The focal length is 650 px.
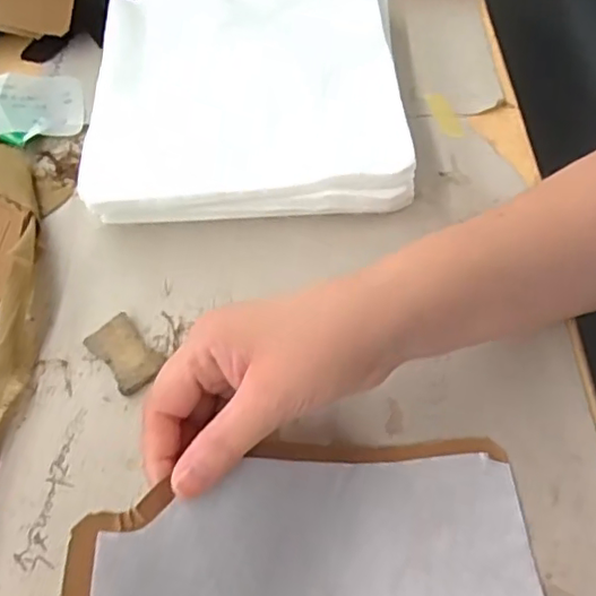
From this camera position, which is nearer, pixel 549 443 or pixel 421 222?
pixel 549 443

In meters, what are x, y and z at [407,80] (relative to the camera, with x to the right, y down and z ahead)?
(0.086, -0.170, 0.503)

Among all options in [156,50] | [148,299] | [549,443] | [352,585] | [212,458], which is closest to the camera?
[212,458]

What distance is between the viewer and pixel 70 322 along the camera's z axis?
395 millimetres

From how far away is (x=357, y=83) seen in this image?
0.46m

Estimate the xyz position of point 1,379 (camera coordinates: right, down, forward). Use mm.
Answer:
(-164, 45, 362)

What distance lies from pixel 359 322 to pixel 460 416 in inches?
4.41

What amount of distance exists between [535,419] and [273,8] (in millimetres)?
349

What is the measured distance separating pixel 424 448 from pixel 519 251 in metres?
0.11

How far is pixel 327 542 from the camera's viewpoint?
12.42 inches

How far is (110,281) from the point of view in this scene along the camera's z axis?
411 mm

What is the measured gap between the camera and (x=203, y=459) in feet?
0.92

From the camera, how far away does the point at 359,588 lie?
311 millimetres

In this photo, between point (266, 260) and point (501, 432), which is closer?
point (501, 432)

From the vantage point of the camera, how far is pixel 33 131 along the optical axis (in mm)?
471

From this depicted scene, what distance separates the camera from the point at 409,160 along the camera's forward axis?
1.332 feet

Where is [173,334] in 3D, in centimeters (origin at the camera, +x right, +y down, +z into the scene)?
(-7.4, 2.1, 39.1)

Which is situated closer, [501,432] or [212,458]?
[212,458]

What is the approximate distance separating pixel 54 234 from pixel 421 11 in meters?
0.35

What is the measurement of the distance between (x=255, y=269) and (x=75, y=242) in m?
0.12

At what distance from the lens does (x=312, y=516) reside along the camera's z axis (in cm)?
31.6

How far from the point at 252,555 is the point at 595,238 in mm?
220

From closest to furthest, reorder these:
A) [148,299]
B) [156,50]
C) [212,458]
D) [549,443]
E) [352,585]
[212,458], [352,585], [549,443], [148,299], [156,50]
